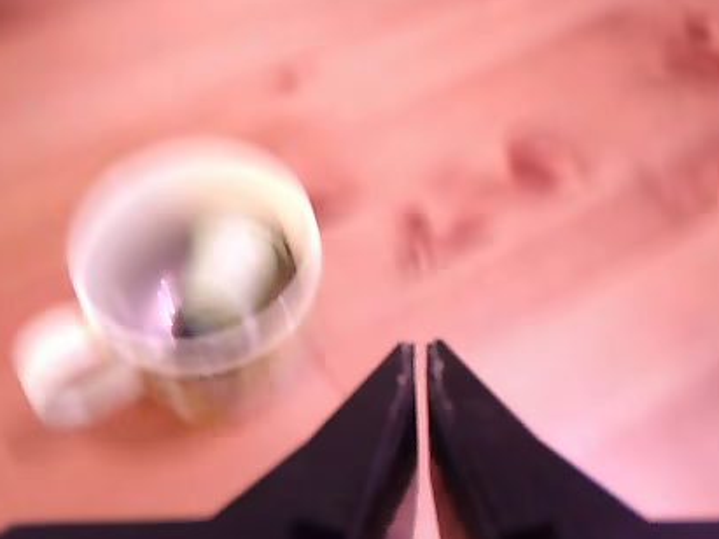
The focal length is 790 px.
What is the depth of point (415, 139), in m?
0.397
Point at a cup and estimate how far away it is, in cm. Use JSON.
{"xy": [98, 352], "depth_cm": 27.4}
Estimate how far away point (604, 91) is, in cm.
42.3
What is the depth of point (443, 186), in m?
0.382
